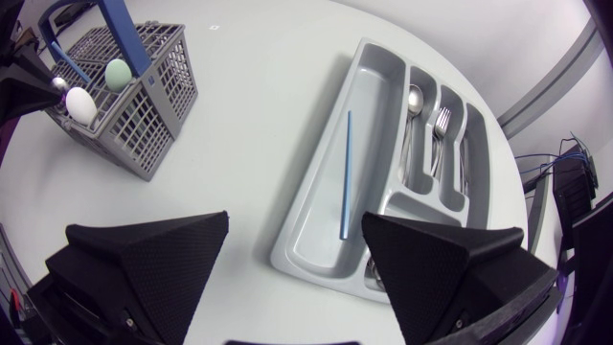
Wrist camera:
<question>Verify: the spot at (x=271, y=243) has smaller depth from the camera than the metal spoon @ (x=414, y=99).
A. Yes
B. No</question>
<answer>A.</answer>
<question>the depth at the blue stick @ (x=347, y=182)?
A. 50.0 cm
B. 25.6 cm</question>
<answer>B.</answer>
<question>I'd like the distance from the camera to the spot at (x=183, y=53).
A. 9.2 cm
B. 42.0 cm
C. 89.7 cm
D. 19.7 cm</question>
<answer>D.</answer>
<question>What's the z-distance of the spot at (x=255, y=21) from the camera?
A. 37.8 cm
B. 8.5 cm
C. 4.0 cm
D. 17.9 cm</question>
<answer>A.</answer>
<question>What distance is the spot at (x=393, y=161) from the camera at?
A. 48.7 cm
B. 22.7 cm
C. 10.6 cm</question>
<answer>B.</answer>
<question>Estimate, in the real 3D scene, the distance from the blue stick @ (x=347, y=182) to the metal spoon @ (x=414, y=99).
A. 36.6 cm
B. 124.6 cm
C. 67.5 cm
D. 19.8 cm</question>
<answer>D.</answer>
